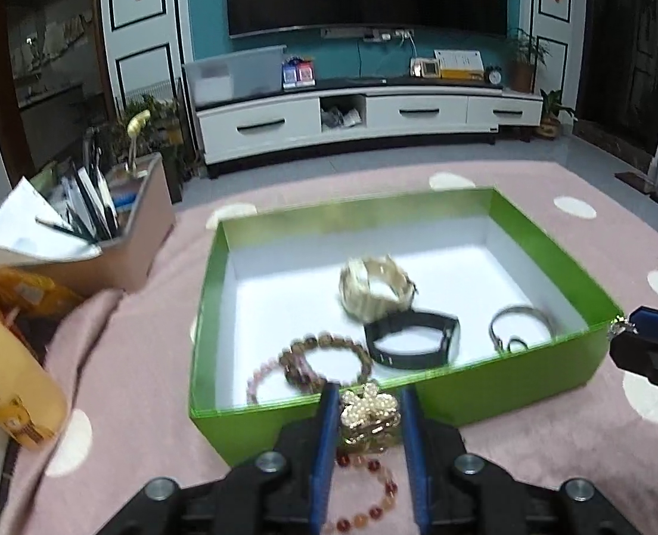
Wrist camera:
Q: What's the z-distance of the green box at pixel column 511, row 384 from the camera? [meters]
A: around 0.194 m
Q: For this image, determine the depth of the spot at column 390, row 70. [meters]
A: around 1.959 m
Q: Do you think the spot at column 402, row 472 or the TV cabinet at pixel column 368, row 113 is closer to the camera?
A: the spot at column 402, row 472
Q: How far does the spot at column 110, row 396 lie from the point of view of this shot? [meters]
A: around 0.260 m
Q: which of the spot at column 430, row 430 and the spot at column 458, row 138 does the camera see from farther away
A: the spot at column 458, row 138
